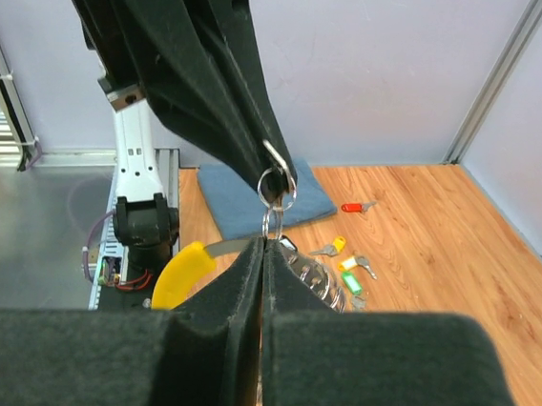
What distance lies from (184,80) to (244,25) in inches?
1.32

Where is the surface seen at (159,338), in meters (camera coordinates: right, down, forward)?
(-0.010, 0.012, 0.033)

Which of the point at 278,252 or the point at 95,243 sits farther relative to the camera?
the point at 95,243

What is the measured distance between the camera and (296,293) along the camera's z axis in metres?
0.090

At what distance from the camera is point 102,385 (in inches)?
1.18

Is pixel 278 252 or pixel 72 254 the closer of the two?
pixel 278 252

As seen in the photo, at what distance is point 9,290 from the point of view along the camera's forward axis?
0.555 metres

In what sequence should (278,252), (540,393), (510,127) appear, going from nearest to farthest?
(278,252) → (540,393) → (510,127)

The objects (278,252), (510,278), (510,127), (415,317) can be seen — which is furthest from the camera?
(510,127)

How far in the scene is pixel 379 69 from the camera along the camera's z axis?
2.590 ft

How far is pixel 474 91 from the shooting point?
0.873 meters

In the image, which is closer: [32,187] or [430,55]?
[32,187]

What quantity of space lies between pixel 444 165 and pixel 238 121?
92.1cm

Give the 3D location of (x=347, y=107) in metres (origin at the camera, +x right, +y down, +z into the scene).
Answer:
(0.176, -0.220, 0.843)

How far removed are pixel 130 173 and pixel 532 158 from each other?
2.632 feet

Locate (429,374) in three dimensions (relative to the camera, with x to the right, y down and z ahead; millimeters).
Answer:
(13, 14, 30)

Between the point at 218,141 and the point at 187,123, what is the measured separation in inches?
0.80

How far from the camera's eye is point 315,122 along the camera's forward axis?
857 mm

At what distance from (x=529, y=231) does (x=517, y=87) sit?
12.64 inches

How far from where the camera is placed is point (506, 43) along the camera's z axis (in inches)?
31.28

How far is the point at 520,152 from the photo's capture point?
0.806 metres

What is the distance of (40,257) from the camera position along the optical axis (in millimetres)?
603

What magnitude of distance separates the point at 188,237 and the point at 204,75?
55.1 cm
